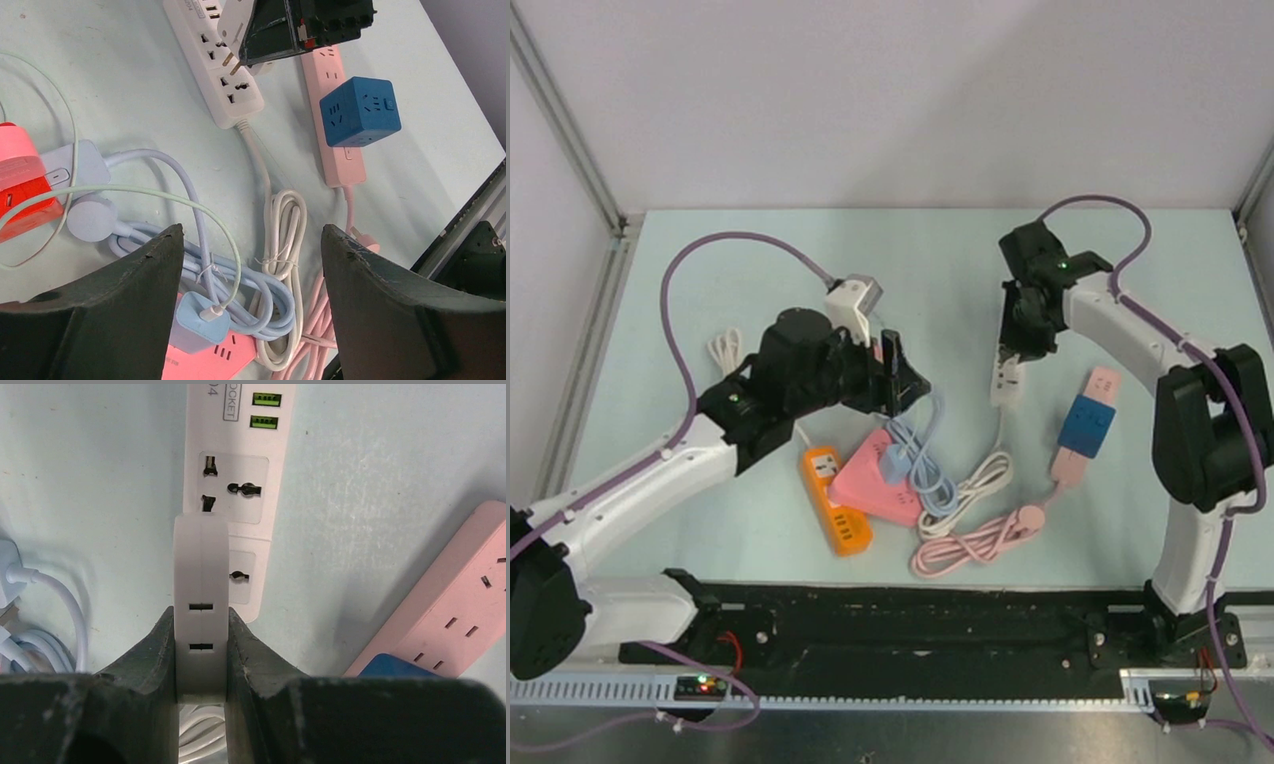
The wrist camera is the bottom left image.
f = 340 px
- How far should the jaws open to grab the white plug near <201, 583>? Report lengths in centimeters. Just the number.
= 1.7
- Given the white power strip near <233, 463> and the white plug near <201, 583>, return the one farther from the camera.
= white power strip
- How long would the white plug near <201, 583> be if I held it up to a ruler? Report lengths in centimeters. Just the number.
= 6.4
